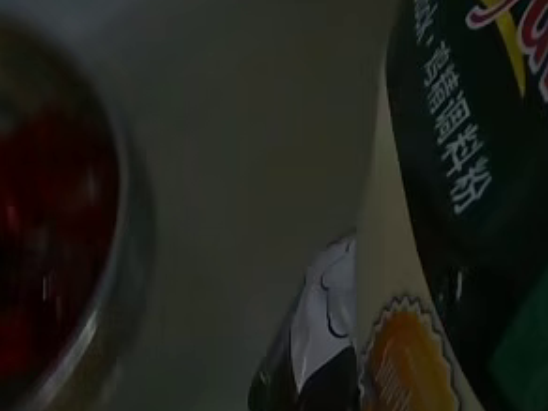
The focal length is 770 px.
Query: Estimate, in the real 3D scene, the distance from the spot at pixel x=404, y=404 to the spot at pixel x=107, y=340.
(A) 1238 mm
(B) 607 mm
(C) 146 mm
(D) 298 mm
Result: (C)
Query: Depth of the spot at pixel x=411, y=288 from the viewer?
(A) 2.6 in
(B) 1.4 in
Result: (A)
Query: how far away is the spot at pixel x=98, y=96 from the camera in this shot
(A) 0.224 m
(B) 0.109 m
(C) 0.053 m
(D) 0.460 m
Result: (A)
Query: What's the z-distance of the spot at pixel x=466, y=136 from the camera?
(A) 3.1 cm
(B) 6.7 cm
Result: (B)
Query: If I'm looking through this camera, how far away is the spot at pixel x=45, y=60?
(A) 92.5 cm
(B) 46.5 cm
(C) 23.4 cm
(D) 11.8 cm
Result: (C)
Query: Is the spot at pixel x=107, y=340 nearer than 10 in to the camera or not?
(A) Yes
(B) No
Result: (A)
